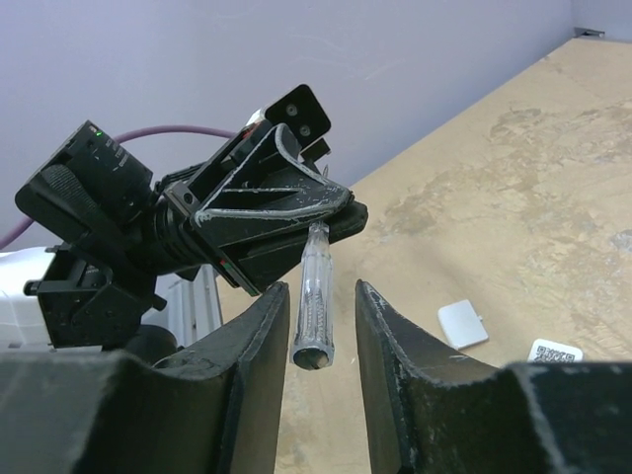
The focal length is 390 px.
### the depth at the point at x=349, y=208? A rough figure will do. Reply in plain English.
The camera sees the point at x=349, y=208 at a depth of 0.17 m.

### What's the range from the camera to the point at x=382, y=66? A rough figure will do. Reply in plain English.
The point at x=382, y=66 appears at a camera distance of 0.59 m.

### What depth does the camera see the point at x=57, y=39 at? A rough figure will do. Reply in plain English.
From where the picture was taken, the point at x=57, y=39 is about 0.45 m away.

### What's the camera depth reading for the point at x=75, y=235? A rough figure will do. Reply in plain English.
The distance from the camera to the point at x=75, y=235 is 0.25 m.

